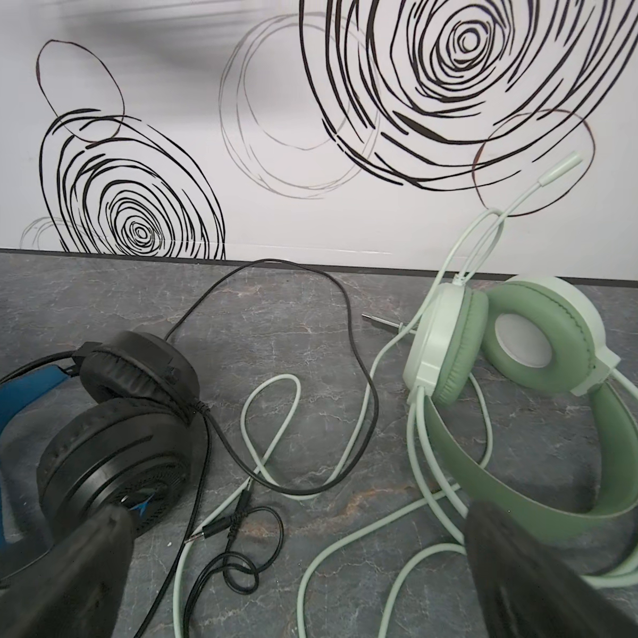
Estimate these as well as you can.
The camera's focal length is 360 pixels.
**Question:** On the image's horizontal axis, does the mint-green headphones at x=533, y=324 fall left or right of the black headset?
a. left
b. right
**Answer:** b

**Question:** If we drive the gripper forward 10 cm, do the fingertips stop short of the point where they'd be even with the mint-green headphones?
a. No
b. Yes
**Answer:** b

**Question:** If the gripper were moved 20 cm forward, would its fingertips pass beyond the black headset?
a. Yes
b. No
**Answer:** a

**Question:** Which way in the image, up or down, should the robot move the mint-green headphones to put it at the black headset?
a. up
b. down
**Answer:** b

